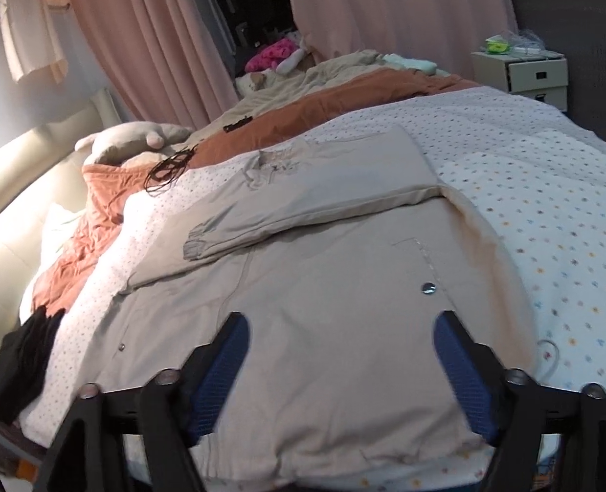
Do you think the spot at 381,461 or the spot at 417,84 is closer to the camera? Answer in a sentence.
=> Of the spot at 381,461 and the spot at 417,84, the one in front from the camera's view is the spot at 381,461.
please estimate depth for the spot at 575,338
Answer in a sentence.
=> From where the picture was taken, the spot at 575,338 is about 0.182 metres away.
For this image, determine the depth of the spot at 286,31. Answer in a sentence.
=> The z-distance from the camera to the spot at 286,31 is 1.742 metres.
quick q: the spot at 463,305 farther from cam than the spot at 251,209?
=> No.
Compute the depth of the spot at 491,190 in camera coordinates. Answer in a sentence.
=> The picture puts the spot at 491,190 at a depth of 0.360 metres.
Straight-line distance, the spot at 417,84 to the spot at 286,31? Answer in a sentence.
=> The spot at 286,31 lies at a distance from the spot at 417,84 of about 1.449 metres.
Based on this photo, what's the distance between the spot at 381,461 and the spot at 575,338? Answer in a sentence.
=> The 3D distance between the spot at 381,461 and the spot at 575,338 comes to 0.205 metres.
